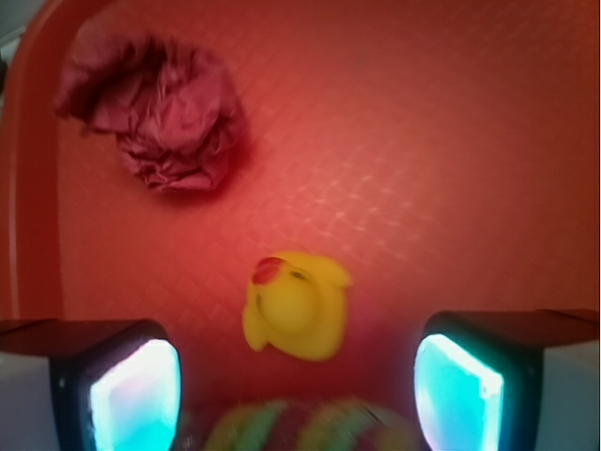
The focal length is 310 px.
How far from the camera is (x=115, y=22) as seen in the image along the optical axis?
136 mm

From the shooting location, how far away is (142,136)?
9.3 cm

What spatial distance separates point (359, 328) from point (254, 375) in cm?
4.1

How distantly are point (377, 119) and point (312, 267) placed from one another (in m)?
0.064

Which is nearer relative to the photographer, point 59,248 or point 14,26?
point 59,248

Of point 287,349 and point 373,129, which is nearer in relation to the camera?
point 287,349

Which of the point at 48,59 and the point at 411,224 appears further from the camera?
the point at 48,59

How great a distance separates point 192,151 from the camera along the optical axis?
3.52 inches

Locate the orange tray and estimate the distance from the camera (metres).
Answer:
(451, 141), 0.114 metres

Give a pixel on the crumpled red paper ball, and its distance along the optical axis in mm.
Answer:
(155, 108), 92 mm

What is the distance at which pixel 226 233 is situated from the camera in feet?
0.382

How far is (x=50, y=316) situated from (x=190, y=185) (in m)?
0.079

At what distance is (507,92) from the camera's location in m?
0.114

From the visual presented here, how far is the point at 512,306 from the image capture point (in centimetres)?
10.4

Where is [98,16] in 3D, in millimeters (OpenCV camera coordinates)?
(-91, -103, 138)

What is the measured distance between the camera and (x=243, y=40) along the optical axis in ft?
0.419

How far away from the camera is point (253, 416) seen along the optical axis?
9.3cm

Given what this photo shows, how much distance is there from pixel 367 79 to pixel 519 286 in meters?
0.096

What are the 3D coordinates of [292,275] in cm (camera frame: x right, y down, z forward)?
(0.2, 1.3, 8.5)
